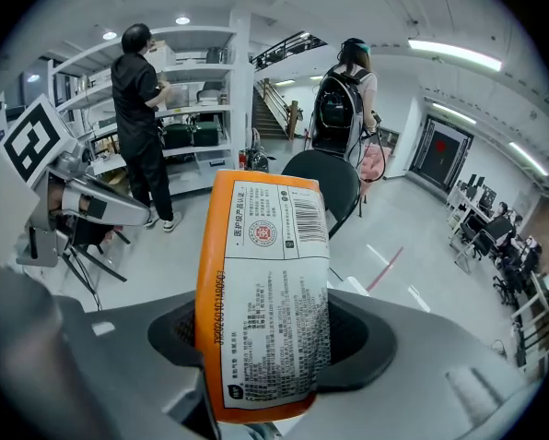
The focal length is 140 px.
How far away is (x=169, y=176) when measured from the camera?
1.52 metres

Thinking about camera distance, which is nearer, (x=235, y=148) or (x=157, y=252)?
(x=157, y=252)

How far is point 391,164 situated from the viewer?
112.17 inches

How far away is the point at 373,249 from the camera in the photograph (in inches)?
47.69

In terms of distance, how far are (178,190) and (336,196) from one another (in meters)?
1.68

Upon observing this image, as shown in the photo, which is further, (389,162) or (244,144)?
(389,162)

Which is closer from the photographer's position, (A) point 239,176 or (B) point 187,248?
(A) point 239,176

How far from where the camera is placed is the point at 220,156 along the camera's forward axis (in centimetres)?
142.4

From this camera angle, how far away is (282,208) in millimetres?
94

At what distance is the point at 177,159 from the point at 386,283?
2889 millimetres

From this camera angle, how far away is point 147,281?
74.1 centimetres

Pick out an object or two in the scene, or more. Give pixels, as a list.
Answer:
- white printed label [265,292]

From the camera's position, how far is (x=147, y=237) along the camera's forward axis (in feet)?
3.37

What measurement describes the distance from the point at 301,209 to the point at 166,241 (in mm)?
1379

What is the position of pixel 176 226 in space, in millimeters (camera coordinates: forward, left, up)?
(1194, 964, -64)

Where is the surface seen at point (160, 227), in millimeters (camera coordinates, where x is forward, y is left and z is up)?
(1145, 1128, -73)

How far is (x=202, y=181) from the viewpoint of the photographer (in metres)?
1.52

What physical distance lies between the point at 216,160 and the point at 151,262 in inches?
45.89
